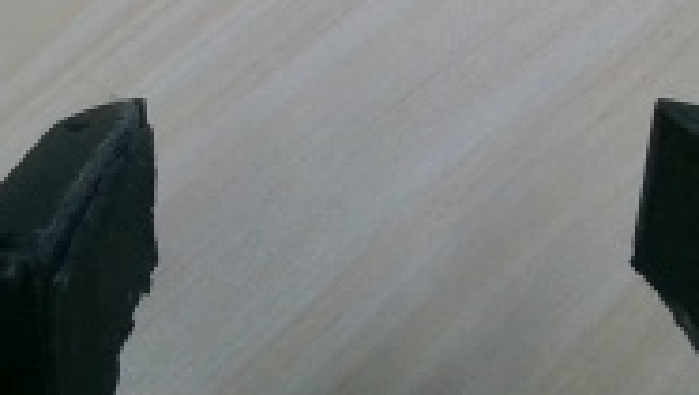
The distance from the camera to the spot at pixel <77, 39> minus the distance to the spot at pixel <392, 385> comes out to 32 mm.
